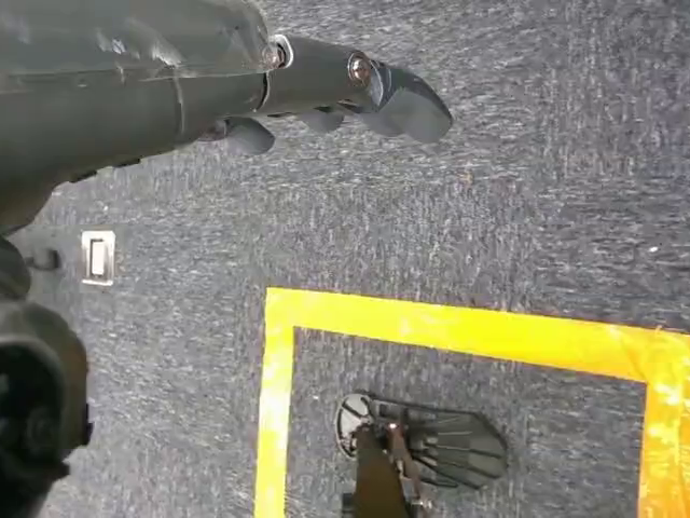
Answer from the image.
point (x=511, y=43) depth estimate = 57.1 cm
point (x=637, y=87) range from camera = 50.7 cm
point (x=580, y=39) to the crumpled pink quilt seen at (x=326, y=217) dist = not in frame
